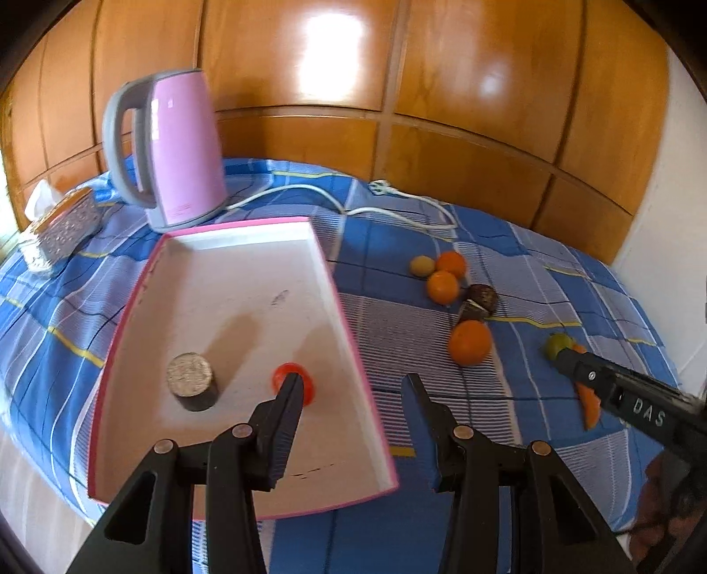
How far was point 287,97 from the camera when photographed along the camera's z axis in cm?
37.7

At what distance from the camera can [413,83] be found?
1.138 ft

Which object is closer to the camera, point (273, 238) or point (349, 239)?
point (273, 238)

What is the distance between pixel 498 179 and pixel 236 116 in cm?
54.0

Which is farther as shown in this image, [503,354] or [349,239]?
[349,239]

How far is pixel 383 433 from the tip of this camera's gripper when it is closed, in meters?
0.039

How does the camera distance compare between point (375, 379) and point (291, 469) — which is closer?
point (291, 469)

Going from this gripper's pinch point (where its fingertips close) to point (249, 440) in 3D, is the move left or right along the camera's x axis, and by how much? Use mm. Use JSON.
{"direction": "left", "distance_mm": 30}

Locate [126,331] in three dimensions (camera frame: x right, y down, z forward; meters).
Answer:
(-0.186, 0.020, 0.168)

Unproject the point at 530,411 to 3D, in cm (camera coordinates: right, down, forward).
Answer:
(15.3, 8.9, 18.3)

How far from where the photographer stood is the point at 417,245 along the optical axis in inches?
13.59

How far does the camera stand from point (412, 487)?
13.9 centimetres

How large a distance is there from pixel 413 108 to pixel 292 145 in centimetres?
23.8

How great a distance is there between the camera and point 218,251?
286mm

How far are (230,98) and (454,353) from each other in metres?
0.567

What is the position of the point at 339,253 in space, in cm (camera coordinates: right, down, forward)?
(-1.3, -6.4, 31.6)

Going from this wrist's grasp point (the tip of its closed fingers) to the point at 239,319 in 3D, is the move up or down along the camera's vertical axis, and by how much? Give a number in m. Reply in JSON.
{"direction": "up", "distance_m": 0.024}

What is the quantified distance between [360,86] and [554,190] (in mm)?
462

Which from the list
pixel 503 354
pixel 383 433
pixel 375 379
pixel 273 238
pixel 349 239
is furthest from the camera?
pixel 349 239

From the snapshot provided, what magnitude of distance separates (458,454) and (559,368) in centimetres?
13.4

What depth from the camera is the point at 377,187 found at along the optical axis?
1.563 ft

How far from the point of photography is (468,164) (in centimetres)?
44.1

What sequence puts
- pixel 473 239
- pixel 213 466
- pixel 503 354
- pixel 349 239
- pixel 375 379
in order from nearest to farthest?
1. pixel 213 466
2. pixel 375 379
3. pixel 503 354
4. pixel 349 239
5. pixel 473 239

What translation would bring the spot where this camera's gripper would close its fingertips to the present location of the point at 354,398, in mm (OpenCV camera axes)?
(2, 28, 47)

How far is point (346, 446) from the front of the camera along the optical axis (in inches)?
6.07

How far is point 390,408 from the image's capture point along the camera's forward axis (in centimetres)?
18.1

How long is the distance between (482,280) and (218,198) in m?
0.390
